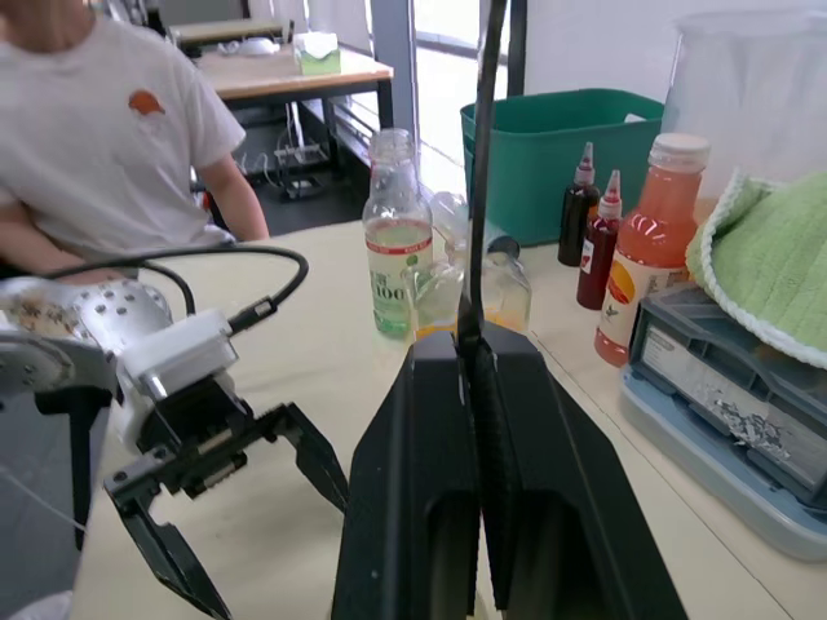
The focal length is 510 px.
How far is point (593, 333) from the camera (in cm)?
50.1
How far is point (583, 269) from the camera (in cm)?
51.8
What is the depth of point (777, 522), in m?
0.29
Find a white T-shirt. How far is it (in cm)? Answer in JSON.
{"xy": [107, 122], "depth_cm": 83.5}
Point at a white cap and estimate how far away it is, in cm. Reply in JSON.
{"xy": [681, 154], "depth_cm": 36.4}
